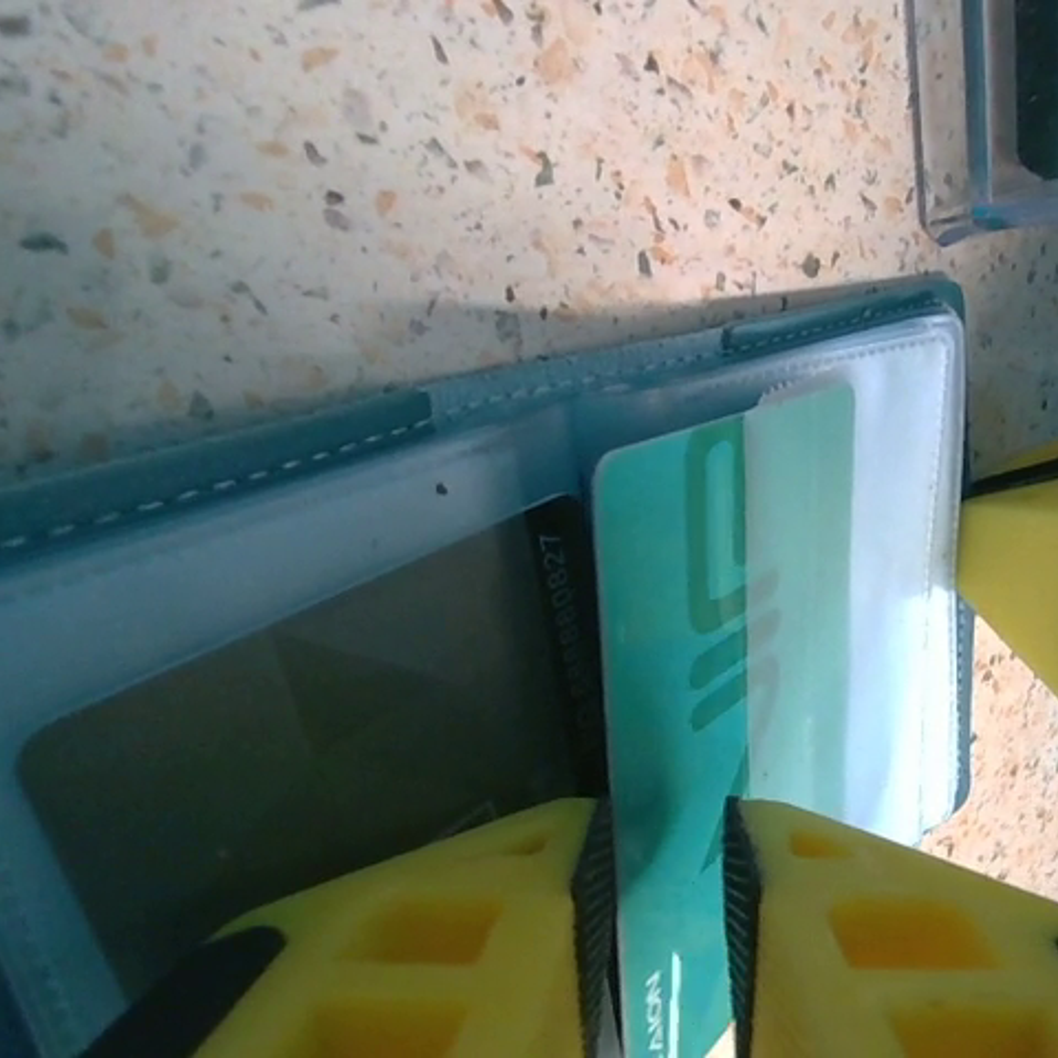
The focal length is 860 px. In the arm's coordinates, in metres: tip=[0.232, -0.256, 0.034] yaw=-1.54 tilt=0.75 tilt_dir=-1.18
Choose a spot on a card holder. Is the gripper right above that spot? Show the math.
Card holder: at (106, 578)
Where the gripper would land: (631, 818)
Gap right in the image ≈ -0.046 m
Gap up in the image ≈ 0.035 m
Image right, in the arm's axes = (cos(yaw), sin(yaw)) = (cos(-1.54), sin(-1.54)) = (0.031, -1.000)
Image up, in the arm's axes = (-sin(yaw), cos(yaw)) = (1.000, 0.031)
Move = gap right × image right + gap up × image up = -0.046 × (0.031, -1.000) + 0.035 × (1.000, 0.031) = (0.034, 0.047) m
New position = tip + move = (0.232, -0.256) + (0.034, 0.047) = (0.266, -0.209) m
Length of the move = √(0.034² + 0.047²) = 0.058 m
Lined up (within 0.02 m)? 0.058 ≥ 0.02, so no
